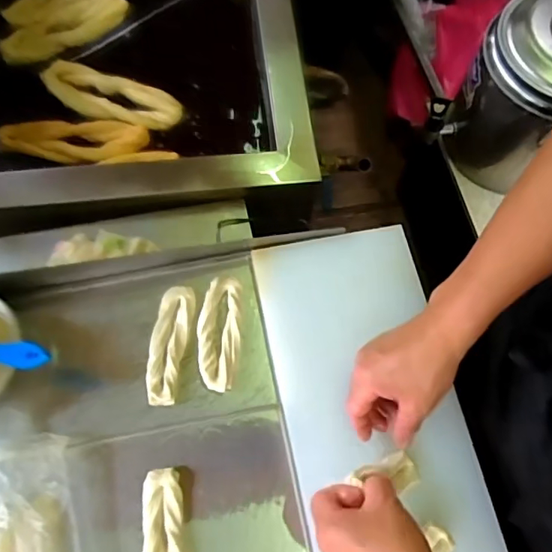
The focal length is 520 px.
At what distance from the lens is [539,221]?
388 millimetres

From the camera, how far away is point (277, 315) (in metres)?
0.644

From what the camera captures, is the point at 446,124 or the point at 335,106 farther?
the point at 335,106

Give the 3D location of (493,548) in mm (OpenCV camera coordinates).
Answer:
(208, 261, 518)

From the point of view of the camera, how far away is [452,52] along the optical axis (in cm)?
135.2

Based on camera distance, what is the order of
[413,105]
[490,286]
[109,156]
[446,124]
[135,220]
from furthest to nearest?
[413,105] → [446,124] → [109,156] → [135,220] → [490,286]

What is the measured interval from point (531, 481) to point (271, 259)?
344 millimetres

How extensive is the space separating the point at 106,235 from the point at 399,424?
1.368ft

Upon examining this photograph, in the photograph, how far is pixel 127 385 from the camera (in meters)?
0.567

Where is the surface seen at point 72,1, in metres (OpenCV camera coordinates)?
(-0.356, -0.479, 0.870)

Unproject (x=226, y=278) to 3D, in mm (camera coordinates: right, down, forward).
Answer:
(-57, 2, 588)

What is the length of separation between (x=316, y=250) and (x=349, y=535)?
32.2cm

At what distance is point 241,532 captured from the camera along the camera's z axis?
1.798ft

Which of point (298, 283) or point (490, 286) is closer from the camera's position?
point (490, 286)

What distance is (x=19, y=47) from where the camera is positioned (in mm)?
843

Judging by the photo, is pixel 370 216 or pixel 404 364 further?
pixel 370 216

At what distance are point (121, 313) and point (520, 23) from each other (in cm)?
85.7

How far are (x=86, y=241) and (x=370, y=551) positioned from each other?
475mm

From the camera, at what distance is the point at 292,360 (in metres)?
0.646

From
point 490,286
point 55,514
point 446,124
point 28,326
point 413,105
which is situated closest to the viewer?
point 490,286

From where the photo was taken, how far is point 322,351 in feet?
2.137

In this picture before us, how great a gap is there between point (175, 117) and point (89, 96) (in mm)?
146

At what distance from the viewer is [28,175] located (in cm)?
64.6
